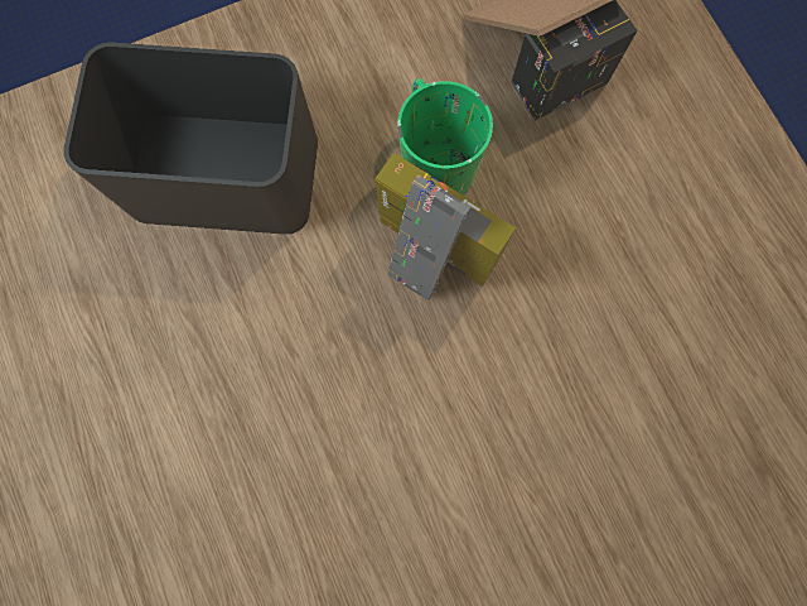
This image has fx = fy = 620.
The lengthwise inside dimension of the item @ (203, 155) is 19.5cm.
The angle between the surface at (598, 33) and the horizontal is 0 degrees.
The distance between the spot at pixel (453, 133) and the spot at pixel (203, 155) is 28.1cm.
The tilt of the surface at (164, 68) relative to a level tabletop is 90 degrees.
